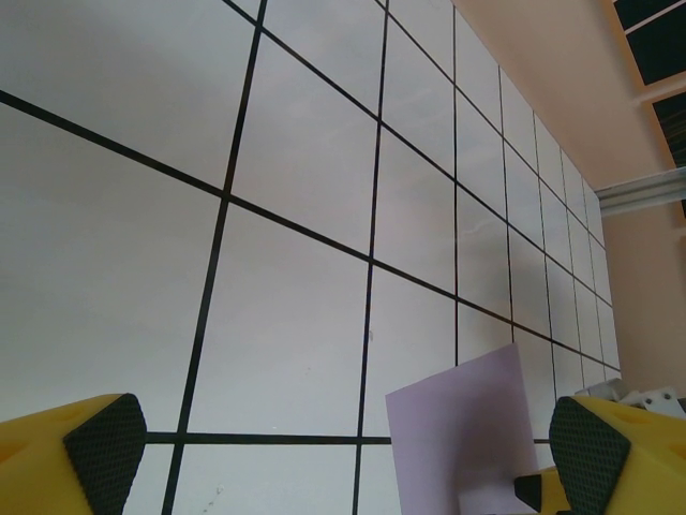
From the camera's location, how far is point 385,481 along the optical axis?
0.23 meters

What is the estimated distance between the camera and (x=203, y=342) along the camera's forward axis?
16.9 centimetres

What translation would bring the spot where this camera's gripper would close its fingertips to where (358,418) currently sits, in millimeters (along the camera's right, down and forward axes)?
(8, 50, 131)

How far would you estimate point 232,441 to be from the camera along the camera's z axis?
0.559ft

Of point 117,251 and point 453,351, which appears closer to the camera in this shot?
point 117,251

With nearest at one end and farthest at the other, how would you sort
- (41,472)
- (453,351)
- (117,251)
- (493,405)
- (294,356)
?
(41,472)
(117,251)
(294,356)
(453,351)
(493,405)

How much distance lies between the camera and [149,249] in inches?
6.30

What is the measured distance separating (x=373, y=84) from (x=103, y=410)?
0.27 metres

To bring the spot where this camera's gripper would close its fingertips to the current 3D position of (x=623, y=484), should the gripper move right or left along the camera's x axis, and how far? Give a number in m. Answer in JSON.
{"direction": "right", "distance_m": 0.046}

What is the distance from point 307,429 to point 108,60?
17.6 centimetres

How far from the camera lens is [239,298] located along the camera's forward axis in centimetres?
18.5

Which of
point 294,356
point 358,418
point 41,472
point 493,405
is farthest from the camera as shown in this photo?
point 493,405

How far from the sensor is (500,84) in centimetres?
47.3

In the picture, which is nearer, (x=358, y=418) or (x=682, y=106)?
(x=358, y=418)

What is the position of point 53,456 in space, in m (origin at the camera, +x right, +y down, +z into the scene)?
(-0.046, 0.031, 0.067)

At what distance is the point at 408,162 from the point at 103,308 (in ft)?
0.73

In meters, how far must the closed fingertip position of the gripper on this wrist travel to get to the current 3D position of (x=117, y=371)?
0.09

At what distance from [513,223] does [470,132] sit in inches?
4.21

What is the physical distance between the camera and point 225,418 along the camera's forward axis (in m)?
0.17

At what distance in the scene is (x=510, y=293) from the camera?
0.40m

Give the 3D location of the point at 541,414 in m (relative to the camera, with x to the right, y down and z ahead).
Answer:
(0.191, 0.147, 0.400)

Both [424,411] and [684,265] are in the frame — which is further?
[684,265]

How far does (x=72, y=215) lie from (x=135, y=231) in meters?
0.02

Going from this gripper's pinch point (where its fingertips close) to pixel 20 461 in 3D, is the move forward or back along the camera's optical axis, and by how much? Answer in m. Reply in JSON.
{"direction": "back", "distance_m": 0.029}

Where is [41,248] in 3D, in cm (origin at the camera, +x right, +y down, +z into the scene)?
(-9.6, -0.4, 13.5)

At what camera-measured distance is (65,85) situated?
148 millimetres

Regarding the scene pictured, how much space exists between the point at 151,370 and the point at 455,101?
33.8 centimetres
